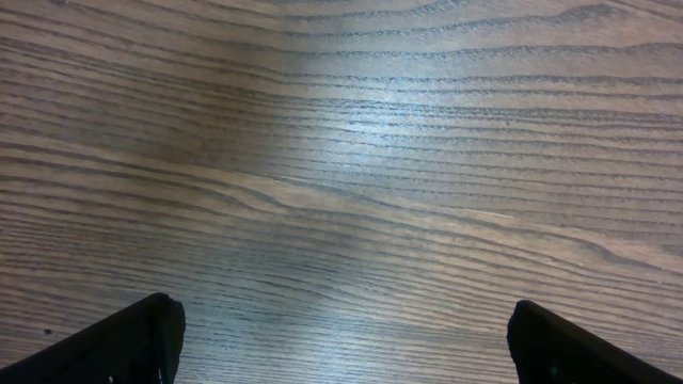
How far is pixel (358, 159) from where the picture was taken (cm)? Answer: 18.0 centimetres
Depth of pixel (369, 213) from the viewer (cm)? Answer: 18.6 centimetres
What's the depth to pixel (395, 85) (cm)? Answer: 17.5 centimetres
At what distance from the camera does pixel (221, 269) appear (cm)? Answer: 18.2 centimetres
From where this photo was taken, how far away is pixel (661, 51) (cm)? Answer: 18.8 centimetres
